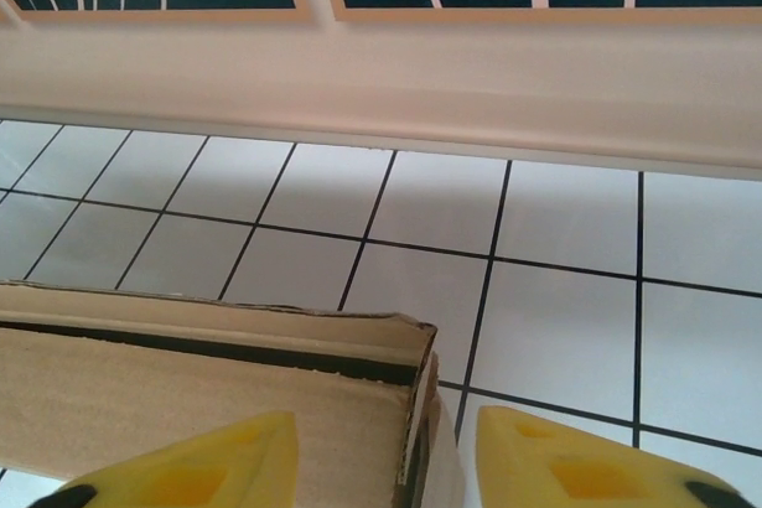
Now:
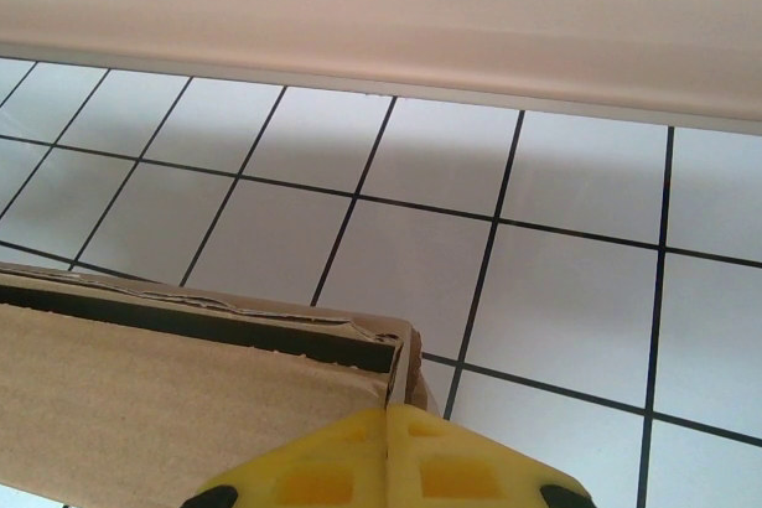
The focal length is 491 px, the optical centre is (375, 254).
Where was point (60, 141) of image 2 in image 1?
[88, 196]
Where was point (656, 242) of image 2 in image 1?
[634, 273]
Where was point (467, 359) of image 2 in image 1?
[472, 383]
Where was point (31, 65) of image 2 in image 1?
[58, 128]
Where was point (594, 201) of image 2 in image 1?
[577, 238]
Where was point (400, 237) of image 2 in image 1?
[406, 275]
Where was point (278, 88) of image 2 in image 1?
[288, 145]
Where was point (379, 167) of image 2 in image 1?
[384, 213]
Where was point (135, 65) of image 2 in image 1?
[156, 125]
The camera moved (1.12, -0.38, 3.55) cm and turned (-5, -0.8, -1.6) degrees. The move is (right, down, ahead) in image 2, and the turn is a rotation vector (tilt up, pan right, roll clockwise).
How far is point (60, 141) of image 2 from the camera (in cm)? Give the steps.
In image 1: (88, 196)
Lens distortion: small
With the camera's turn undone = (88, 196) rotated by (5, 0.8, 1.6) degrees = (95, 145)
Parallax in x = 95 − 60 = 35 px
Pixels from centre = 95 − 375 = -280 px
Depth = (focal length × move right − pixels from centre × move ahead) ÷ parallax = (491 × 1.12 − (-280) × 3.55) ÷ 35 = (549.92 − (-994)) ÷ 35 = 1543.92 ÷ 35 = 44.1 cm
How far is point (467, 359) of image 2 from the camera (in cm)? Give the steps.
In image 1: (472, 383)
Lens distortion: small
With the camera's turn undone = (472, 383) rotated by (5, 0.8, 1.6) degrees = (474, 341)
Parallax in y = 341 − 359 = -18 px
Pixels from centre = 341 − 254 = 87 px
Depth = (focal length × move down − pixels from centre × move ahead) ÷ parallax = (491 × (-0.38) − 87 × 3.55) ÷ (-18) = (-186.58 − 308.85) ÷ (-18) = -495.43 ÷ (-18) = 27.5 cm
